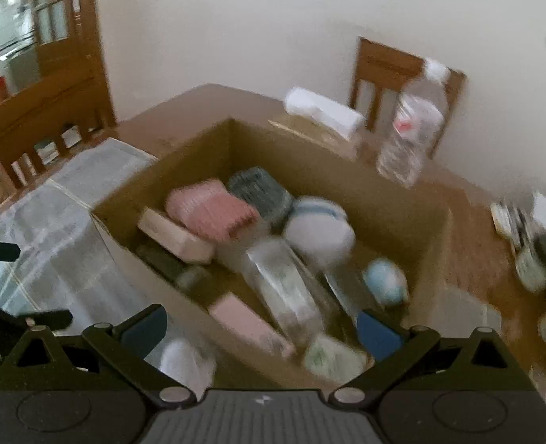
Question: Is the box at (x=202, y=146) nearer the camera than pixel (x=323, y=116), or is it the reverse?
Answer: box at (x=202, y=146)

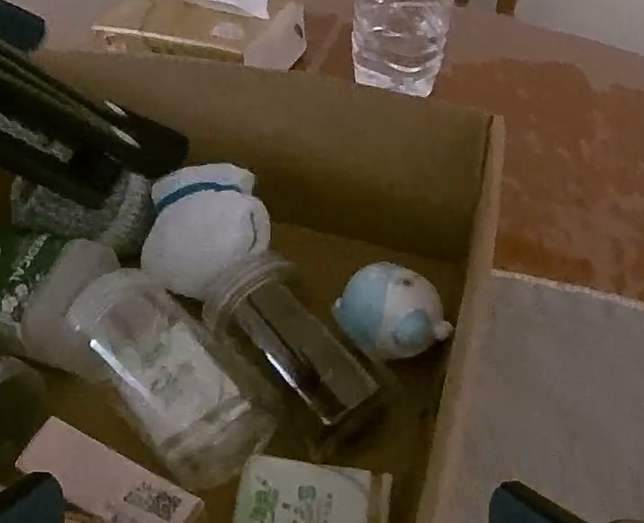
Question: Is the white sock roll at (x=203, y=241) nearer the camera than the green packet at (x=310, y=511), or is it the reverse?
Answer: green packet

